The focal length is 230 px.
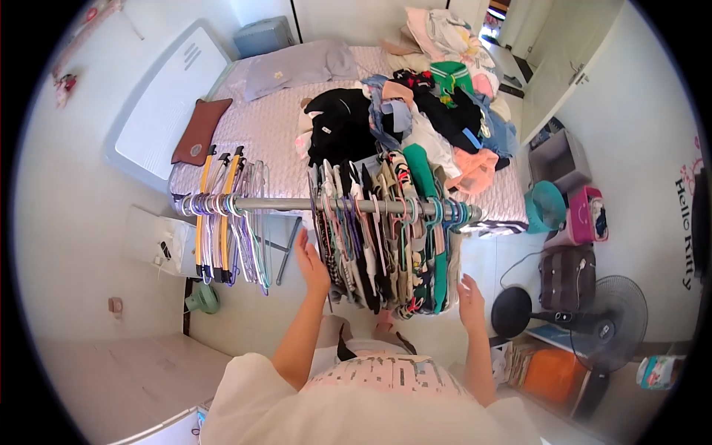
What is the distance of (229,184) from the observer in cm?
54.7

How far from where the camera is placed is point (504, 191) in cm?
89.1

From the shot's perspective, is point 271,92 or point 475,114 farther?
point 271,92

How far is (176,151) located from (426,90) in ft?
4.519

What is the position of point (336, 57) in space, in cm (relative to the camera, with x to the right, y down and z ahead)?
(-15.1, -97.3, 105.9)

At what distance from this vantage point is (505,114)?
3.157 ft

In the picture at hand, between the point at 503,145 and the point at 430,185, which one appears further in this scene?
the point at 503,145

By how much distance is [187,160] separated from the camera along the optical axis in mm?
961

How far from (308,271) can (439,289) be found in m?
0.314

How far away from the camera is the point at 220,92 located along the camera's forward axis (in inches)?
43.77

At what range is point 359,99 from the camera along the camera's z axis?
2.766 feet

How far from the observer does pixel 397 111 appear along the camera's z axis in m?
0.786

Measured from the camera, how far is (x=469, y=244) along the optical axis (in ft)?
4.472

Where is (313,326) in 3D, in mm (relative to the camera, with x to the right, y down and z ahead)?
(-101, 210, 431)

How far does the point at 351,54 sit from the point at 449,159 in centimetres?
89.3

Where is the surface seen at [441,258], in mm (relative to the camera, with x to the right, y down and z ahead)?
(183, 78, 506)

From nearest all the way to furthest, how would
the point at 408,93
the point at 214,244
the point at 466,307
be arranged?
the point at 466,307 < the point at 214,244 < the point at 408,93

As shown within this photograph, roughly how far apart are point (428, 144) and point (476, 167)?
0.242 metres

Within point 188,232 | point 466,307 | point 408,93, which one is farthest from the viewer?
point 188,232

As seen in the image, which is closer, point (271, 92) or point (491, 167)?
point (491, 167)

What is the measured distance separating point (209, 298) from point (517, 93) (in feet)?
9.636

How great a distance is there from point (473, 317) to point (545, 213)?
1.300 metres

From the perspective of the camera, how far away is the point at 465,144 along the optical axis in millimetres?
879
